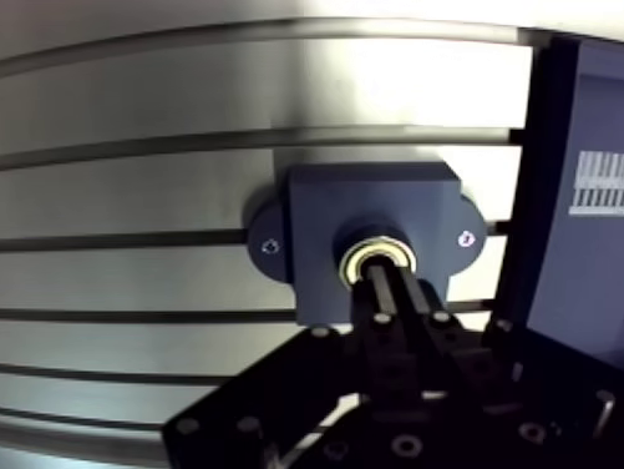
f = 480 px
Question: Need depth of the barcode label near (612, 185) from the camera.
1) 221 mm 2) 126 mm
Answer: 1

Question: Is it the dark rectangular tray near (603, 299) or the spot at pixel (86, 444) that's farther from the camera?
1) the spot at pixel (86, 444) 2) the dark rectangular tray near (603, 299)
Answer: 1

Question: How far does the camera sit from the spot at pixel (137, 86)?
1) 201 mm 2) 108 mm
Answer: 1

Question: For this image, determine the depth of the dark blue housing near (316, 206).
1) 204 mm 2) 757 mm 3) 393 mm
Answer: 1

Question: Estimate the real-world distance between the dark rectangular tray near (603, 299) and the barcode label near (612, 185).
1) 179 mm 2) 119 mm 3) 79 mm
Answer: 3

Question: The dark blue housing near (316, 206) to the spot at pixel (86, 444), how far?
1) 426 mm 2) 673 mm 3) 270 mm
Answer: 3

